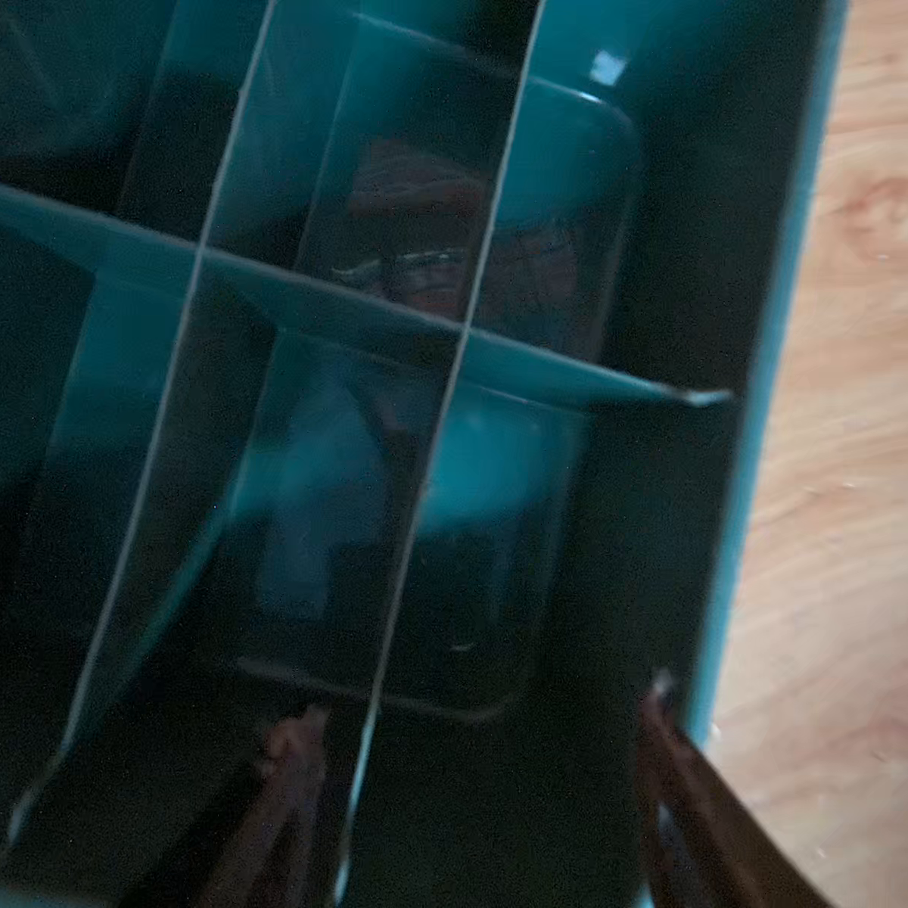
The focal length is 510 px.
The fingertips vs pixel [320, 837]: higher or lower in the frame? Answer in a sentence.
In the frame, the fingertips appear higher than pixel [320, 837].
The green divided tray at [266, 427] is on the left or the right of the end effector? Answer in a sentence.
I'm going with left.
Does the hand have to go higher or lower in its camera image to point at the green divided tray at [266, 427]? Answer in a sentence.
That's a move up.
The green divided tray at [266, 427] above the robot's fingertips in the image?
Yes.
